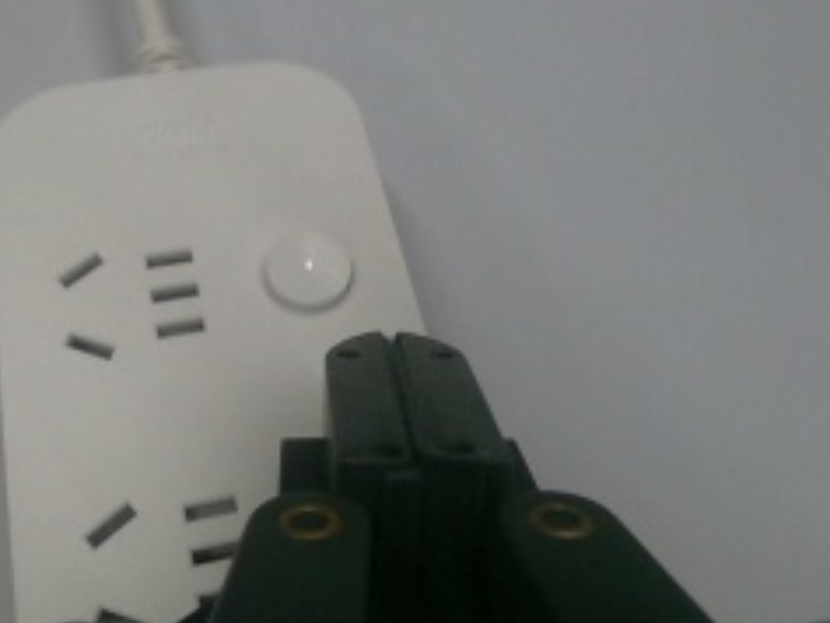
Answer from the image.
Q1. Measure the width of the round button from the image. Use mm. A rough figure will do.
A1. The physical width of the round button comes out to 14 millimeters.

Q2. What's the camera's distance to the round button, in mm? A rough figure will do.
A2. The camera sees the round button at a depth of 124 millimeters.

